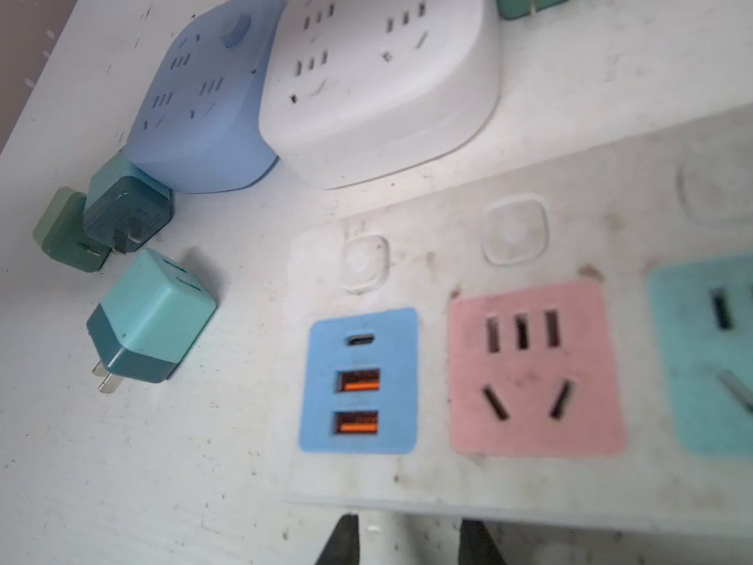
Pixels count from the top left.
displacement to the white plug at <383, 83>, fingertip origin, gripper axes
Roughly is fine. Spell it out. Left: one centimetre / up: ten centimetres / forward: eight centimetres
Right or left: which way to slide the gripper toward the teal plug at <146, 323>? Left
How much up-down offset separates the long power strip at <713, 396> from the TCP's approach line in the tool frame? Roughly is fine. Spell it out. Up: five centimetres
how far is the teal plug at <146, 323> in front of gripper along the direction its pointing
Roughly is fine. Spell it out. Eight centimetres
